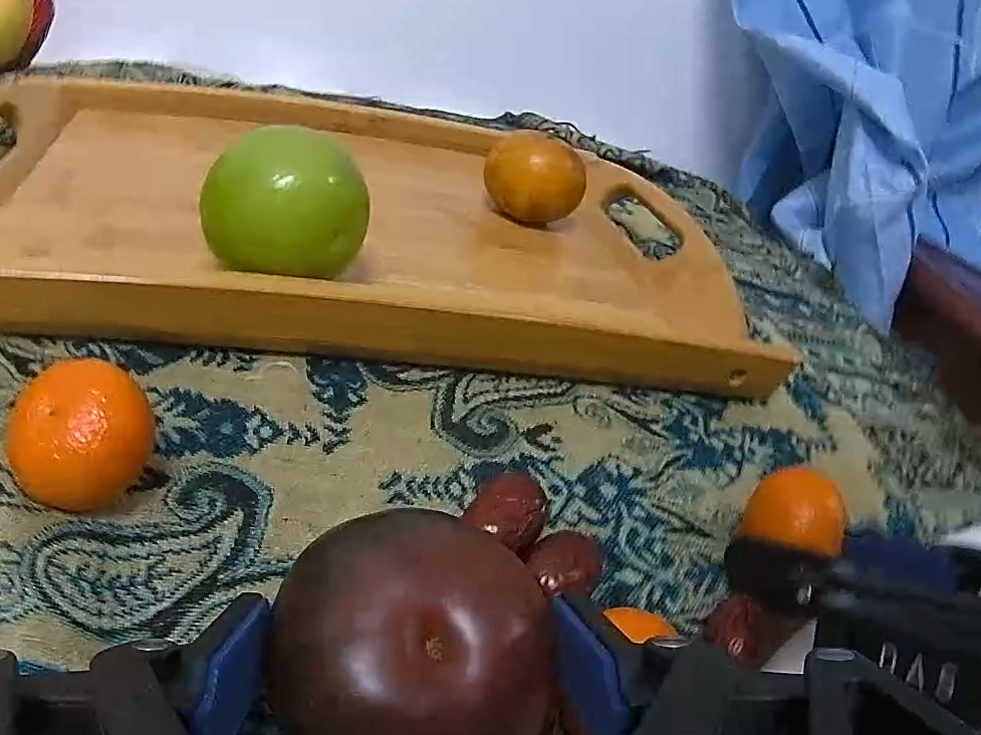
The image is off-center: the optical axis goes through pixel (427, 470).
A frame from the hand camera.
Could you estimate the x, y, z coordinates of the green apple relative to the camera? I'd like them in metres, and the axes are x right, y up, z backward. (-0.042, 0.074, -0.234)
